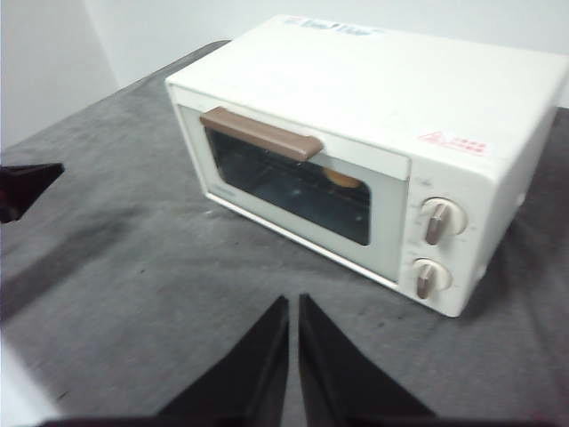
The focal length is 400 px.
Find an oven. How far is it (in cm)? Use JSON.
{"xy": [373, 151], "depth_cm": 32.4}
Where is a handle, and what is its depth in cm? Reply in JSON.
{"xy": [260, 134], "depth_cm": 36.7}
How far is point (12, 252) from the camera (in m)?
0.571
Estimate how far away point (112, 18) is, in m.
1.343
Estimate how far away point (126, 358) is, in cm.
43.0
